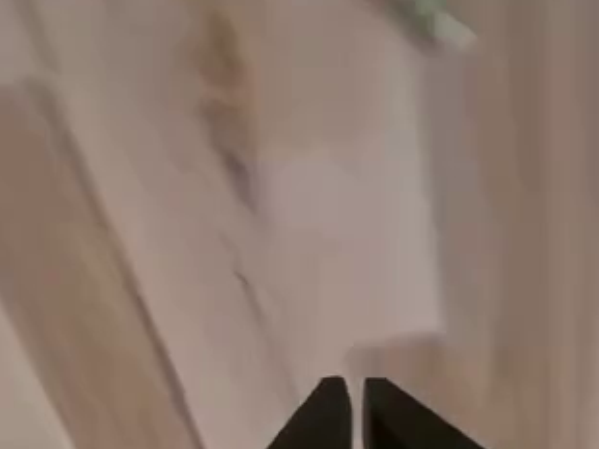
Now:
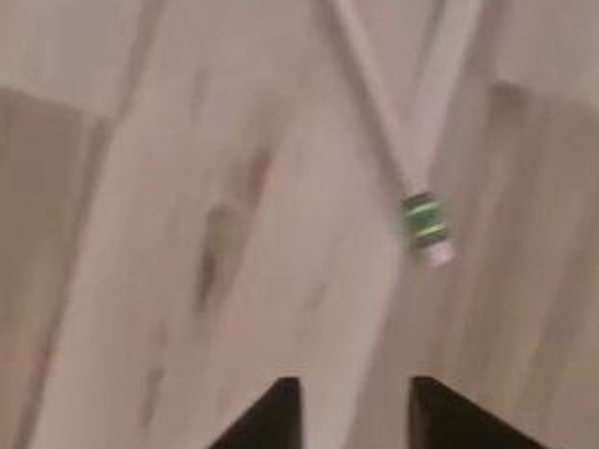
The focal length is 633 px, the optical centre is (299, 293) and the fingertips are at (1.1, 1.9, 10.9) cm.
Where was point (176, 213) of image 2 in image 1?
[172, 131]
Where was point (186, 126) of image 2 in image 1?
[127, 39]
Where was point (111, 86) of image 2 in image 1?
[14, 36]
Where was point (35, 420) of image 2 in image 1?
[166, 352]
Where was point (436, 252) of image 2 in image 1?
[451, 36]
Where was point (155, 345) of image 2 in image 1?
[225, 250]
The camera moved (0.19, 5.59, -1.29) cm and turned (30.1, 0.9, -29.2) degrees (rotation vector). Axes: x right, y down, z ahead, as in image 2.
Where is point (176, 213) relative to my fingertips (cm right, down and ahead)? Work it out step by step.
Same point in image 1: (172, 131)
Lens distortion: small
With the camera's turn undone = (172, 131) rotated by (-30.1, -0.9, 29.2) degrees = (174, 412)
Parallax in y = 412 - 213 = 199 px
Pixels from centre = 412 - 293 = 119 px
Depth = (focal length * move down - pixels from centre * move ahead) / parallax = (633 * 5.59 - 119 * (-1.29)) / 199 = (3538.47 - (-153.51)) / 199 = 3691.98 / 199 = 18.6 cm
Right of the camera = (x - centre x) * depth / focal length = (176 - 299) * 18.6 / 633 = -3.6 cm
Down from the camera = (y - centre y) * depth / focal length = (213 - 293) * 18.6 / 633 = -2.4 cm
Offset = (right, down, depth) - fingertips = (-3.6, -2.4, 18.6) - (1.1, 1.9, 10.9) = (-4.7, -4.3, 7.7) cm
Would closing now pinch that exact spot? no
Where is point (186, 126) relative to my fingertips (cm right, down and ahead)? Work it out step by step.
Same point in image 1: (127, 39)
Lens distortion: small
With the camera's turn undone = (127, 39) rotated by (-30.1, -0.9, 29.2) degrees = (186, 322)
Parallax in y = 322 - 126 = 196 px
Pixels from centre = 322 - 293 = 29 px
Depth = (focal length * move down - pixels from centre * move ahead) / parallax = (633 * 5.59 - 29 * (-1.29)) / 196 = (3538.47 - (-37.41)) / 196 = 3575.88 / 196 = 18.2 cm
Right of the camera = (x - centre x) * depth / focal length = (186 - 299) * 18.2 / 633 = -3.2 cm
Down from the camera = (y - centre y) * depth / focal length = (126 - 293) * 18.2 / 633 = -4.8 cm
Offset = (right, down, depth) - fingertips = (-3.2, -4.8, 18.2) - (1.1, 1.9, 10.9) = (-4.3, -6.7, 7.3) cm
Would closing now pinch that exact spot? no
